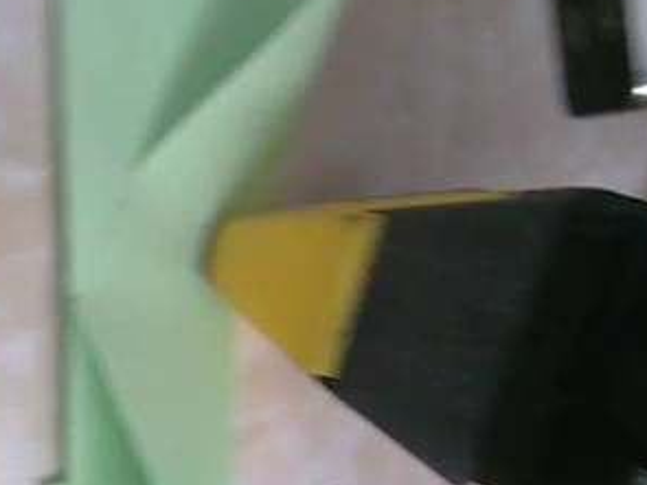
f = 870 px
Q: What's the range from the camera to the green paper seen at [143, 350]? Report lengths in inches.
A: 6.9 in
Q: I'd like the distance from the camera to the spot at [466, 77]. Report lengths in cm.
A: 28.2 cm
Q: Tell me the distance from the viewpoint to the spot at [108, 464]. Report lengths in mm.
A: 169 mm
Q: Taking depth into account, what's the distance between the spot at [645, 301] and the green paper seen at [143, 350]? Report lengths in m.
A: 0.098 m
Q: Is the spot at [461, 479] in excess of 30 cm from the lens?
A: No
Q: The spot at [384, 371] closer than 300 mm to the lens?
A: Yes
